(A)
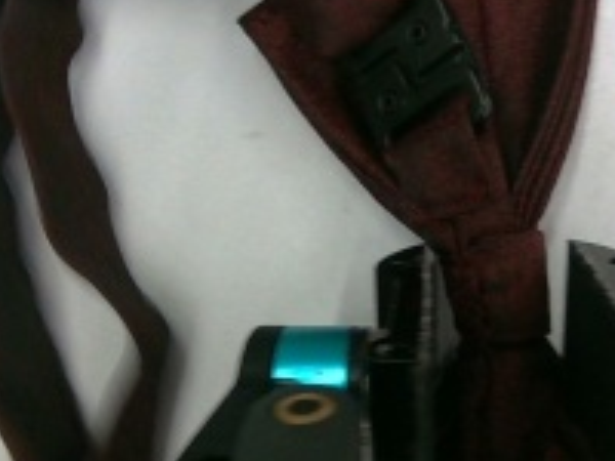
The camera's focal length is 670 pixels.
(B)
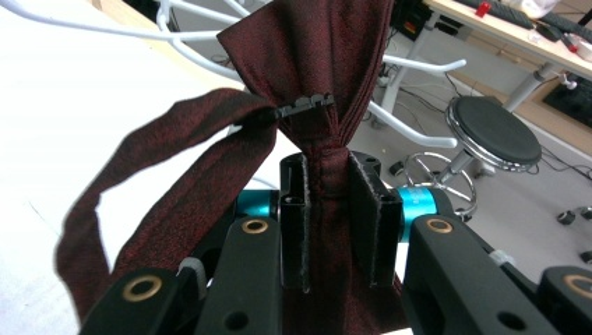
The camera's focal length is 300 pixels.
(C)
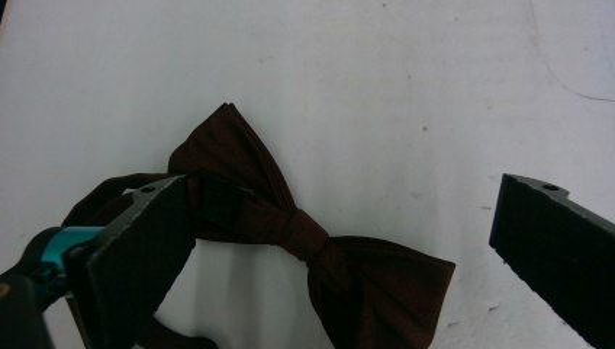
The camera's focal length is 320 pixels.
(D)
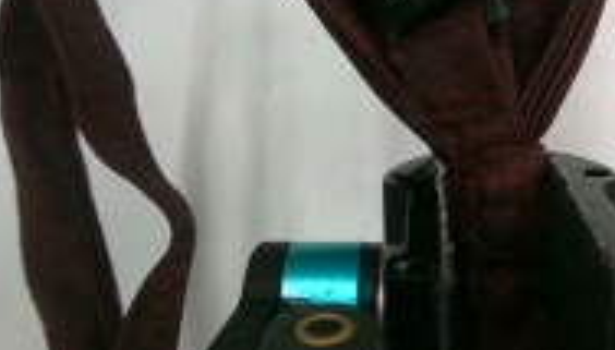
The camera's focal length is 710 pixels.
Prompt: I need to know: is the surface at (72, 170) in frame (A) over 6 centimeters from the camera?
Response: Yep

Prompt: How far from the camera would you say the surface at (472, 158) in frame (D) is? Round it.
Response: Approximately 10 centimeters.

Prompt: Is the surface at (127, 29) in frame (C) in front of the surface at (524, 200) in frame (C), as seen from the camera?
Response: Nope

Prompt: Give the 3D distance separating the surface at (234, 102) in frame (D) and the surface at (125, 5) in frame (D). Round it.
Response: My estimate is 4 centimeters.

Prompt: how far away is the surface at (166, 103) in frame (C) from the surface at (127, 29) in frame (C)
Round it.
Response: The distance is about 4 centimeters.

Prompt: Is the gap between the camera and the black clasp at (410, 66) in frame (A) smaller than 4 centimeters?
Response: Nope

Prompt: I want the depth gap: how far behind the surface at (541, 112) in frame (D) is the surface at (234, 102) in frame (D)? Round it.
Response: The surface at (234, 102) in frame (D) is 8 centimeters farther back.

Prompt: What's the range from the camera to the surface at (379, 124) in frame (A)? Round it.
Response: Looks like 9 centimeters.

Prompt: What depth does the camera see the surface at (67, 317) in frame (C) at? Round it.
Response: Approximately 11 centimeters.

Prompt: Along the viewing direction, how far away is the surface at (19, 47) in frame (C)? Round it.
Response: Approximately 15 centimeters.

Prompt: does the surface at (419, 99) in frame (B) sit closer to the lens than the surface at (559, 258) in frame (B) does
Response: Nope

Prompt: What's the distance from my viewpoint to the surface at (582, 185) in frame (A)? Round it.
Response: 10 centimeters or so.

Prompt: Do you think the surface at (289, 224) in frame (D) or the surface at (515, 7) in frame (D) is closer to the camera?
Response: The nearer one is the surface at (515, 7) in frame (D).

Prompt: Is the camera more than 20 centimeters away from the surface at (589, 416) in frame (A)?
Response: Nope

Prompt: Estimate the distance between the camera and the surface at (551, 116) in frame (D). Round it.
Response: About 11 centimeters from the camera.

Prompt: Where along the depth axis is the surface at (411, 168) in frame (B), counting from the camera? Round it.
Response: 153 centimeters or so.

